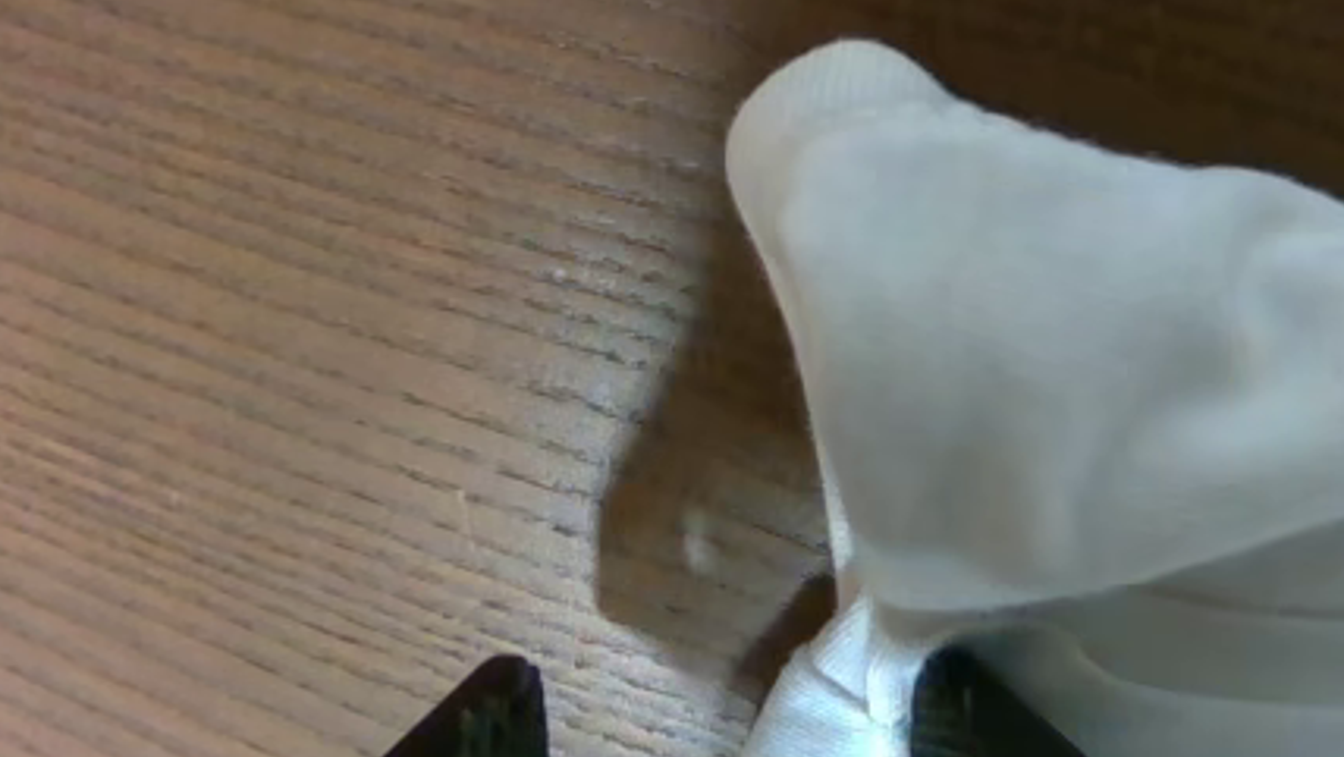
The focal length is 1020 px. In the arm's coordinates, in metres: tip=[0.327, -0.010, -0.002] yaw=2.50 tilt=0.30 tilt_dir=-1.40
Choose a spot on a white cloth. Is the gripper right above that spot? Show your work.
White cloth: pixel (1279, 457)
Where the gripper would land: (750, 641)
Offset right in the image ≈ 0.045 m
Offset up in the image ≈ 0.029 m
Image right, in the arm's axes = (cos(yaw), sin(yaw)) = (cos(2.50), sin(2.50)) = (-0.801, 0.598)
Image up, in the arm's axes = (-sin(yaw), cos(yaw)) = (-0.598, -0.801)
Move = offset right · image right + offset up · image up = 0.045 · (-0.801, 0.598) + 0.029 · (-0.598, -0.801) = (-0.053, 0.004) m
Target = tip + move = (0.327, -0.010) + (-0.053, 0.004) = (0.274, -0.006) m
Distance to move = √((-0.053)² + 0.004²) = 0.053 m
Lined up (within 0.02 m)? 0.053 ≥ 0.02, so no
